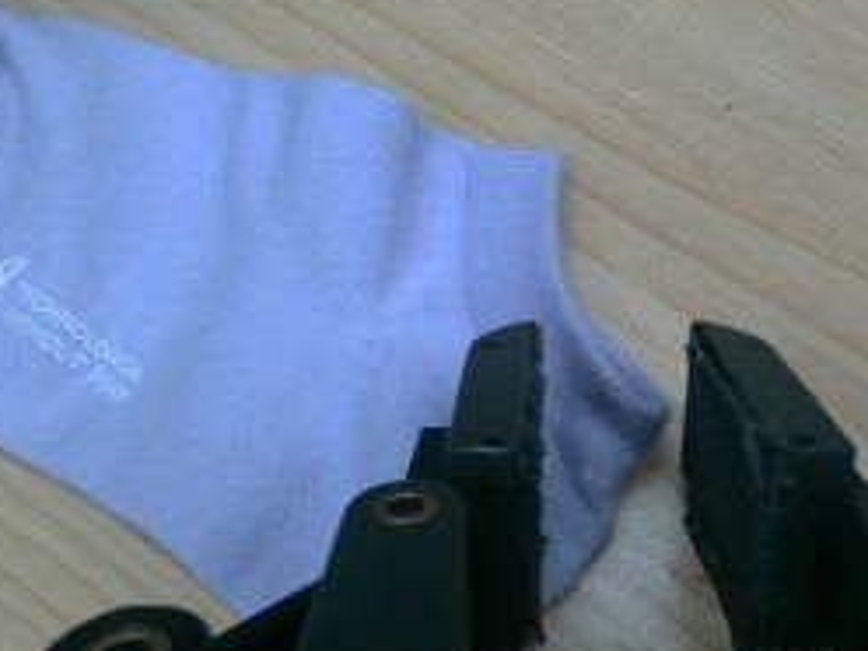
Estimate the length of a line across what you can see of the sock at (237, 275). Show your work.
True size ~ 8.0 cm
Opposite edges: (144, 529), (309, 79)
Apparent size = sqrt((309 - 144)**2 + (529 - 79)**2) = 479 px
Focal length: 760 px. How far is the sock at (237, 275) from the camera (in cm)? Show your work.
Depth = focal length * true size / apparent size = 760 * 8.0 / 479 = 12.7 cm
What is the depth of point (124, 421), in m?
0.119
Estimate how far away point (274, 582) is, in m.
0.097
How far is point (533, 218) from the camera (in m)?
0.125
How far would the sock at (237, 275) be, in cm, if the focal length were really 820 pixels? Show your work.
Depth = focal length * true size / apparent size = 820 * 8.0 / 479 = 13.7 cm
